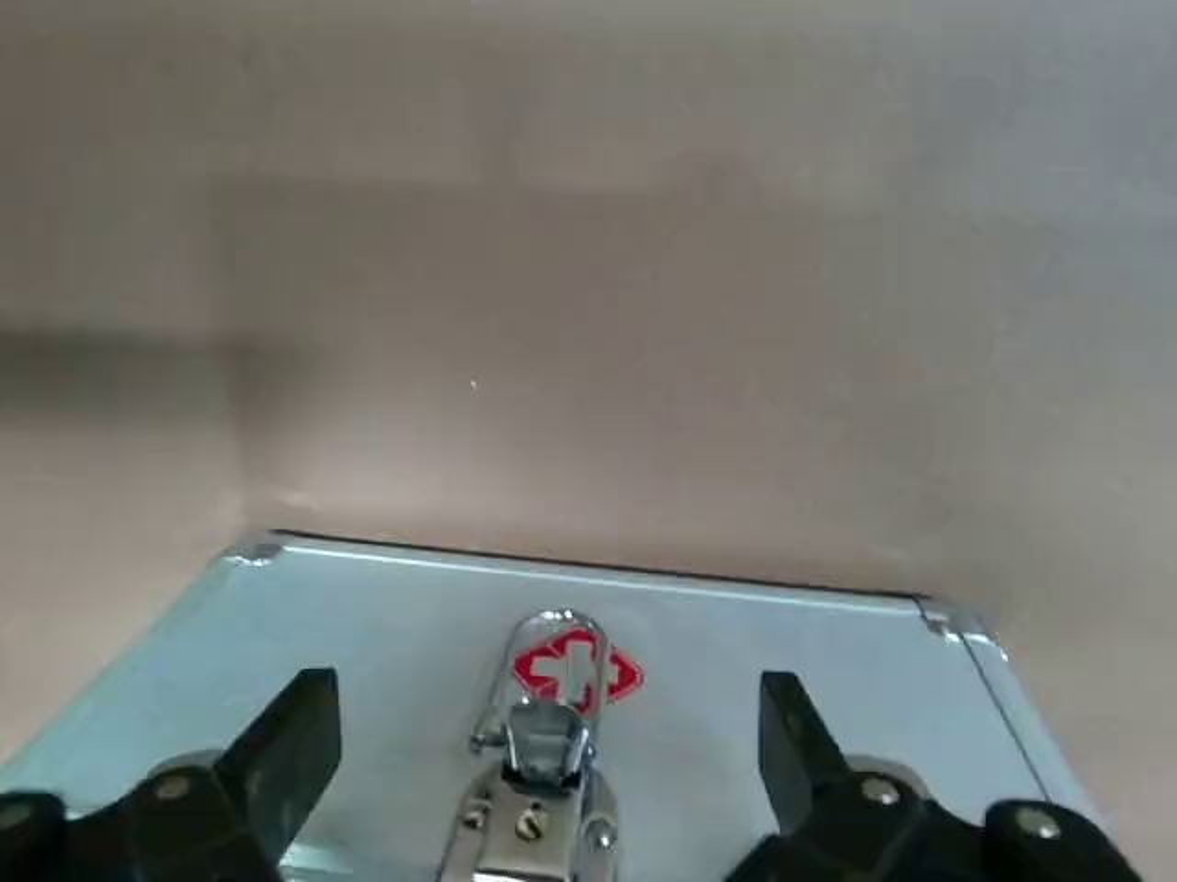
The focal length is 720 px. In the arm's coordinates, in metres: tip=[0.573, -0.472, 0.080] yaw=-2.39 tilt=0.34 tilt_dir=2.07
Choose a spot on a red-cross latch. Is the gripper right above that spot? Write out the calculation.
Red-cross latch: at (554, 680)
Spot straight below the gripper: (553, 682)
Offset right in the image ≈ -0.004 m
Offset up in the image ≈ -0.021 m
Image right, in the arm's axes = (cos(yaw), sin(yaw)) = (cos(-2.39), sin(-2.39)) = (-0.731, -0.683)
Image up, in the arm's axes = (-sin(yaw), cos(yaw)) = (0.683, -0.731)
Move = offset right * image right + offset up * image up = -0.004 * (-0.731, -0.683) + (-0.021) * (0.683, -0.731) = (-0.011, 0.018) m
Goal = tip + move = (0.573, -0.472) + (-0.011, 0.018) = (0.562, -0.454) m
Length of the move = sqrt((-0.011)^2 + 0.018^2) = 0.021 m
Lined up (within 0.02 m)? 0.021 >= 0.02, so no
